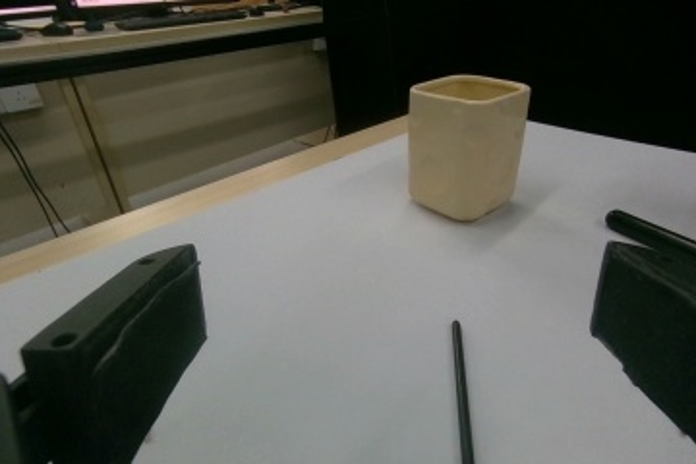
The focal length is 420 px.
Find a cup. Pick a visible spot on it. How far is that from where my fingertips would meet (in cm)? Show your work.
Where the fingertips would meet: pixel (392, 260), depth ≈ 11.4 cm
Cup: pixel (468, 109), depth ≈ 31.7 cm
Forward = object depth - fingertip depth = 31.7 - 11.4 = 20.3 cm
Right of the fingertips ≈ 7.5 cm
Down from the fingertips ≈ -10.1 cm
Straight-line distance = √(forward² + right² + down²) = √(20.3² + 7.5² + (-10.1)²) = 23.9 cm
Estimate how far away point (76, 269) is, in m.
0.34
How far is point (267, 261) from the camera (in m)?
0.34
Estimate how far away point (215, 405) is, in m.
0.23
